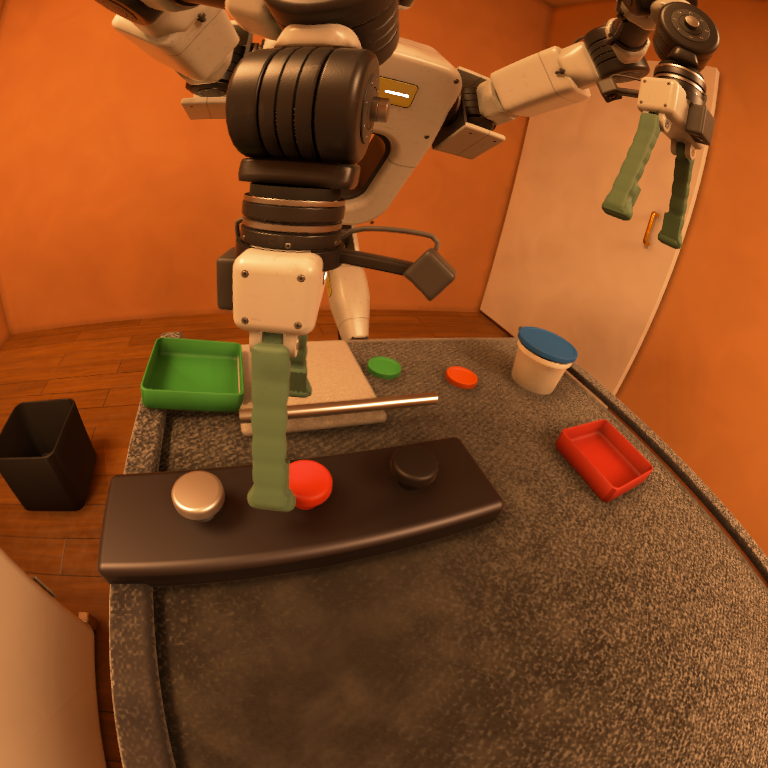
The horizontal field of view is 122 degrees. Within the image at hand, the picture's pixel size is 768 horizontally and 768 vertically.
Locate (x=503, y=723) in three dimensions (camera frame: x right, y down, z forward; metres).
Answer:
(0.091, 0.258, 0.175)

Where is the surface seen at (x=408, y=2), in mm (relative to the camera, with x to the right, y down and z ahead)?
(45, -696, 388)

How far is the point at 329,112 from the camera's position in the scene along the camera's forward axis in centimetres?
13.8

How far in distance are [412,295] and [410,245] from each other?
1.311 feet

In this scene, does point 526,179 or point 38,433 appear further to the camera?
point 526,179

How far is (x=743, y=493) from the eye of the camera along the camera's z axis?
1047mm

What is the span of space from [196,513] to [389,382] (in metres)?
0.352

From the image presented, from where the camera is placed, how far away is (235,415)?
1.369 ft

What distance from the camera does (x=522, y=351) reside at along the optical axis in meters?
0.566

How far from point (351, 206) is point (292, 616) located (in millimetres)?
878

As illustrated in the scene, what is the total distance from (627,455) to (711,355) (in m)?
1.473

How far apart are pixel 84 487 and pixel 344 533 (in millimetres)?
1227

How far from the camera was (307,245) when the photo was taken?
0.185m

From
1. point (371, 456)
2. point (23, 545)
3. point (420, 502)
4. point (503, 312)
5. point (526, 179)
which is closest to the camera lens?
point (420, 502)

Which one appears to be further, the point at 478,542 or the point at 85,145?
the point at 85,145

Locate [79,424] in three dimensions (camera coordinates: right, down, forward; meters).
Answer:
(-1.080, 0.144, 0.950)

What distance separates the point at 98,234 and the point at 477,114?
218.1cm

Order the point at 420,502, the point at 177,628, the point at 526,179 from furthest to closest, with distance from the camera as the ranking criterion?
the point at 526,179, the point at 420,502, the point at 177,628

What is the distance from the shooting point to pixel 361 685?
198mm

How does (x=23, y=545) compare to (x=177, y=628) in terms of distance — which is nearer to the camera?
(x=177, y=628)

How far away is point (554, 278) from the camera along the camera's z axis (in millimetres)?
2119

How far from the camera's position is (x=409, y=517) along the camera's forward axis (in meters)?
0.300

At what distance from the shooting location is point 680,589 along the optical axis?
10.77 inches
